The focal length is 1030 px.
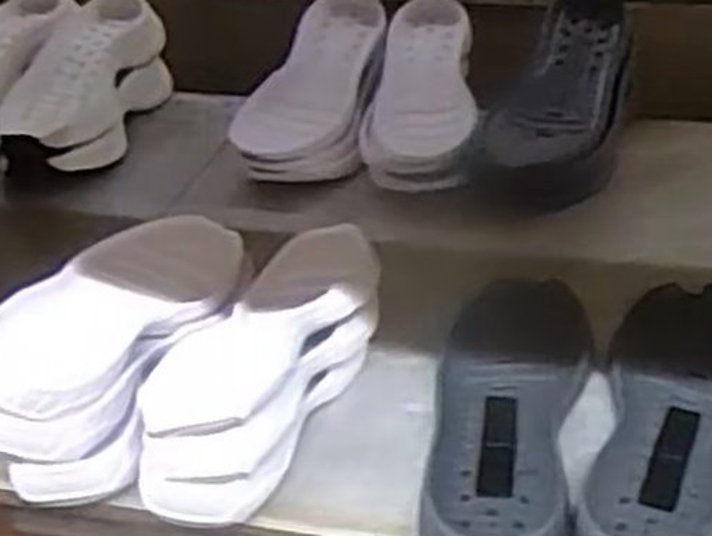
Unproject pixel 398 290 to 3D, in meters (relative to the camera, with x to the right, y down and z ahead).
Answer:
(0.036, 0.019, 0.880)

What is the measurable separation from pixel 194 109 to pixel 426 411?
586mm

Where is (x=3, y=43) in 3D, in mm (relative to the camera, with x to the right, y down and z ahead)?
(-402, -256, 1201)

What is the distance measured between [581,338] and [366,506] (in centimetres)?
21.3

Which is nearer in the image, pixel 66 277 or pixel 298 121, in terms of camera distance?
pixel 66 277

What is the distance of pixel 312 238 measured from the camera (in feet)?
2.69

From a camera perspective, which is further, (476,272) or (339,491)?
(476,272)

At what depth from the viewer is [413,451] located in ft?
2.27

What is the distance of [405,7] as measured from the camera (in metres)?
1.14

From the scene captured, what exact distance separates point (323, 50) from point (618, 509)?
0.68 metres

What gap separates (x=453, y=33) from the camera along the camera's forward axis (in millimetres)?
1111

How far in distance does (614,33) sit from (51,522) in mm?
712

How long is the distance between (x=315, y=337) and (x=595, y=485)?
20.5 cm

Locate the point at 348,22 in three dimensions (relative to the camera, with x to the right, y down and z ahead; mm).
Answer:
(-9, -272, 1145)

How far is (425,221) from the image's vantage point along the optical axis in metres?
0.94

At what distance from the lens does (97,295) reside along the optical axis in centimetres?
76.1

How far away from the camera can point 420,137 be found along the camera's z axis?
0.99 metres

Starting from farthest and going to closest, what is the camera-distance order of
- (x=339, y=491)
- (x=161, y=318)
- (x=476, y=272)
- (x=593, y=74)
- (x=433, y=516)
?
1. (x=593, y=74)
2. (x=476, y=272)
3. (x=161, y=318)
4. (x=339, y=491)
5. (x=433, y=516)

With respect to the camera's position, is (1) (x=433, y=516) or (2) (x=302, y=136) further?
(2) (x=302, y=136)

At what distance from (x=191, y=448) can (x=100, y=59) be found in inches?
25.84

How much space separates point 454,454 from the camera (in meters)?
0.66

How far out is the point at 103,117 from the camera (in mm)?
1093

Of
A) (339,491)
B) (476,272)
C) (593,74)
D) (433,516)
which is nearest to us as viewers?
(433,516)
